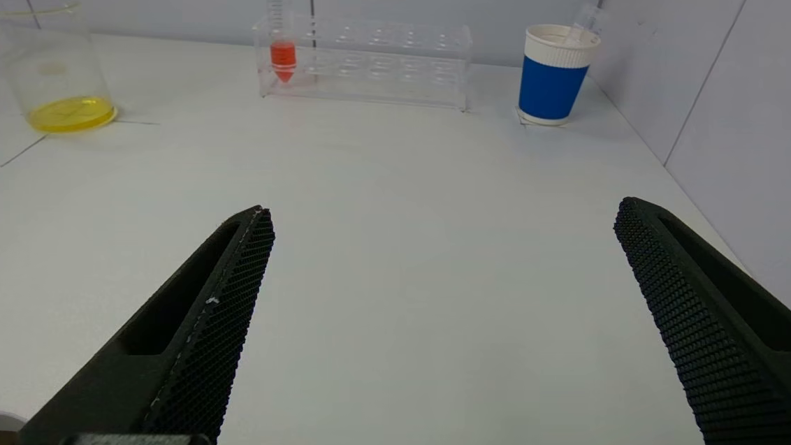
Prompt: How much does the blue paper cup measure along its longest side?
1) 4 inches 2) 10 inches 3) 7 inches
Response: 1)

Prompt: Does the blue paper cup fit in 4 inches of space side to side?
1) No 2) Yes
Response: 2)

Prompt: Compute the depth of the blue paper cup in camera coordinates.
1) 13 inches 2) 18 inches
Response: 2)

